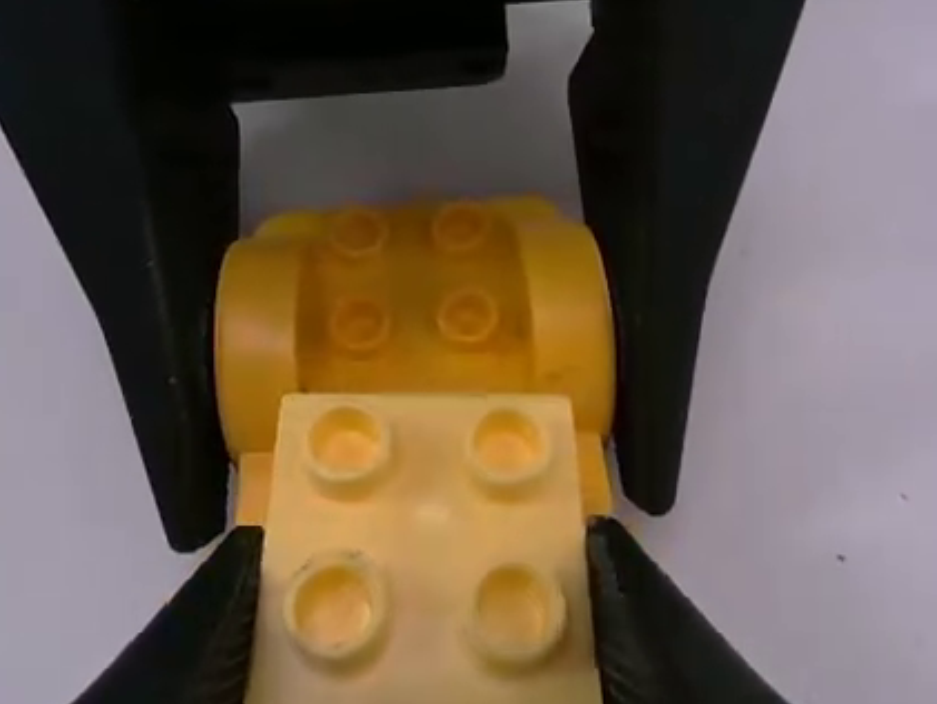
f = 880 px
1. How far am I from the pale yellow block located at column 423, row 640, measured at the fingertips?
14 mm in a straight line.
